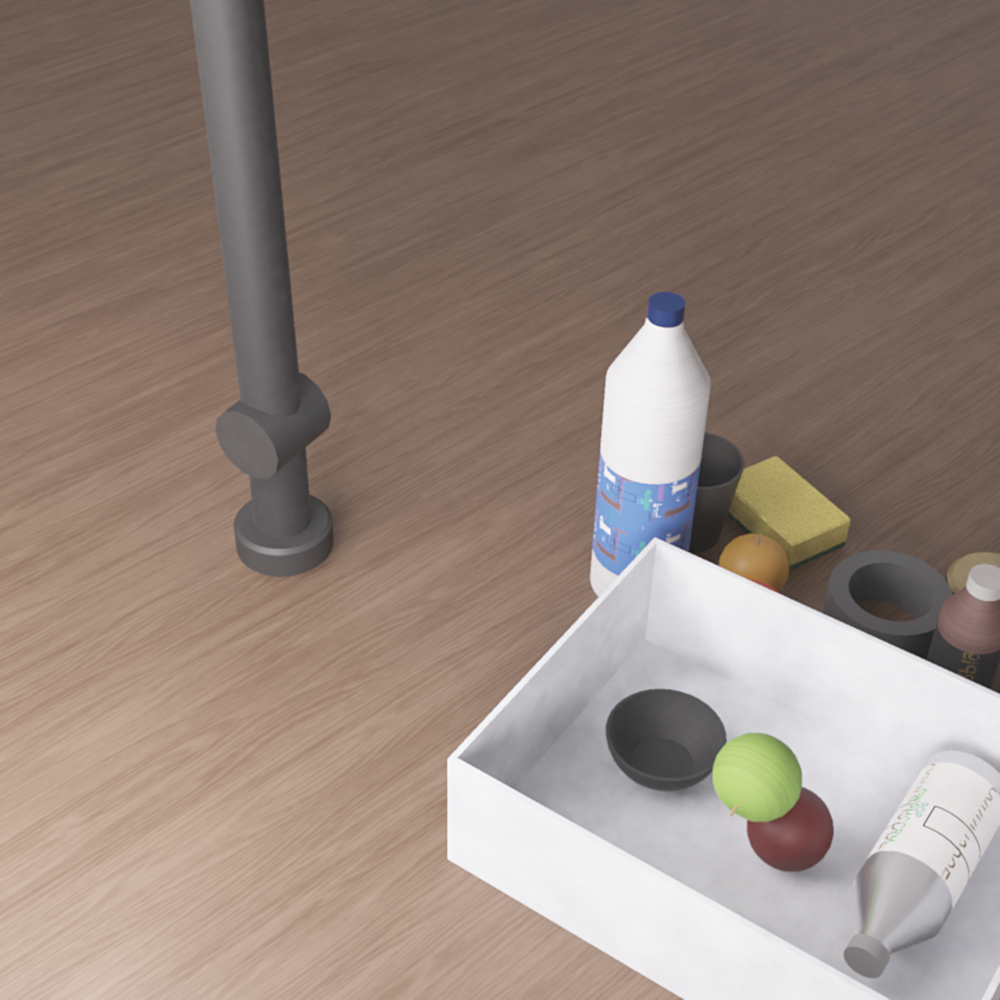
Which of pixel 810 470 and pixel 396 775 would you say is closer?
pixel 396 775

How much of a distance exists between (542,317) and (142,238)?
1.685 ft

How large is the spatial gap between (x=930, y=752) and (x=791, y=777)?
0.189 meters

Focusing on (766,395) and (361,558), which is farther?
(766,395)

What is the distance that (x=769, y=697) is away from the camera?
1347 mm

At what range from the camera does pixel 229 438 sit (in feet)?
4.515

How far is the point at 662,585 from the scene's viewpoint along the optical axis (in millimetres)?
1350

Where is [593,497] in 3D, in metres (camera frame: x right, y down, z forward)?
(0.094, -0.002, 1.554)

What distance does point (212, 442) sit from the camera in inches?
63.31

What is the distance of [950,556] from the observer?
1498mm

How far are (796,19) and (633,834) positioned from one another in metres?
1.628

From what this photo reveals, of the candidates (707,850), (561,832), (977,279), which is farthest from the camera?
(977,279)

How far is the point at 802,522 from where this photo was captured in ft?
4.847

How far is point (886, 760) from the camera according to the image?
4.261 ft

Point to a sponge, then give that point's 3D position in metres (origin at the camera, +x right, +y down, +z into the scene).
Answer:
(788, 512), at (0.276, 0.012, 1.488)

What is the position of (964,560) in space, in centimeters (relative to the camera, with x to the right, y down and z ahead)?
(43.1, 5.6, 144.2)

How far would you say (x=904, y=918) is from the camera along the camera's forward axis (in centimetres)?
111.7

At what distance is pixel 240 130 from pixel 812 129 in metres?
1.195
